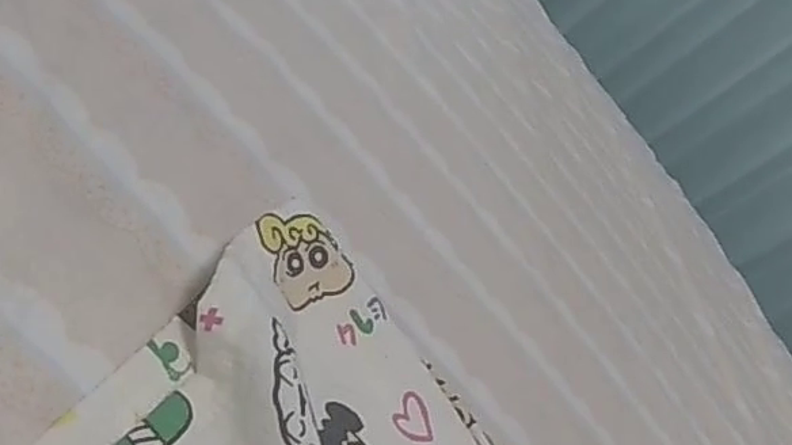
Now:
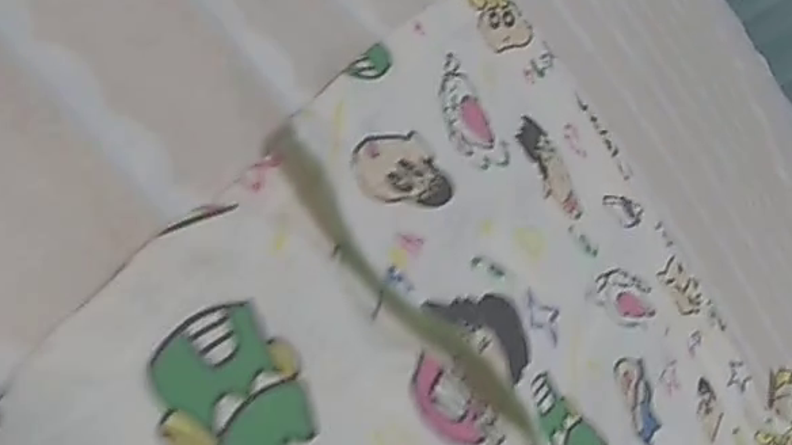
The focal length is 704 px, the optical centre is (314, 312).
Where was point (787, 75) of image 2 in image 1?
[703, 191]
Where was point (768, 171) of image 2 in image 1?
[686, 325]
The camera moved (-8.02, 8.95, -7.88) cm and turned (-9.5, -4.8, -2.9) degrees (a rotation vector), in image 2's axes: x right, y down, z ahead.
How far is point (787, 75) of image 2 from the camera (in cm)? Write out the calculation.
Match in image 1: (703, 191)
Lens distortion: too large to triangulate
Estimated depth ~ 135.8 cm
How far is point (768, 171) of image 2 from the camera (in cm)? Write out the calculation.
Match in image 1: (686, 325)
Lens distortion: too large to triangulate
Estimated depth ~ 74.6 cm
